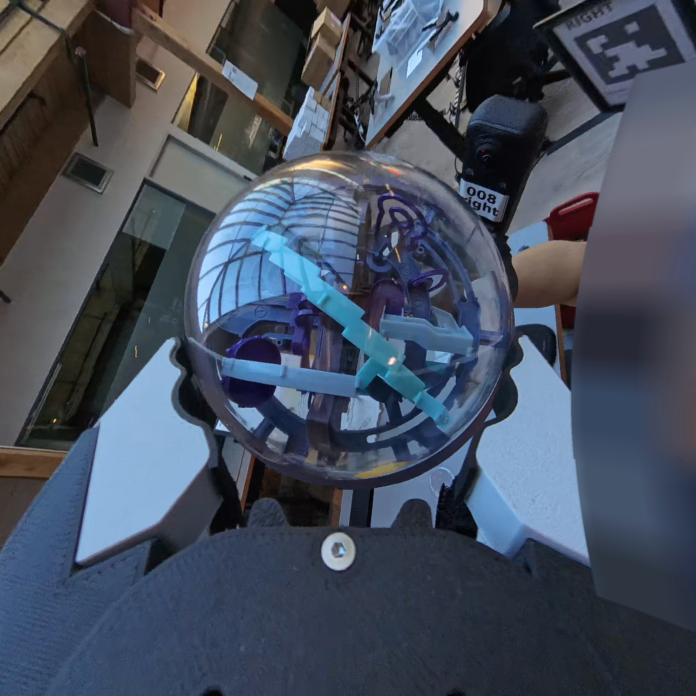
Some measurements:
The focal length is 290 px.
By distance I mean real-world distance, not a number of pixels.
Tell me the distance between the spot at <124, 346> and the spot at <158, 25>. Tell me briefly.
Answer: Just about 3.87 m.
Need depth of the spot at <96, 302> from the camera. Tell me briefly.
Answer: Depth: 3.73 m.
Camera-to-spot at <361, 22> range? Answer in a sentence.
Answer: It's roughly 4.75 m from the lens.
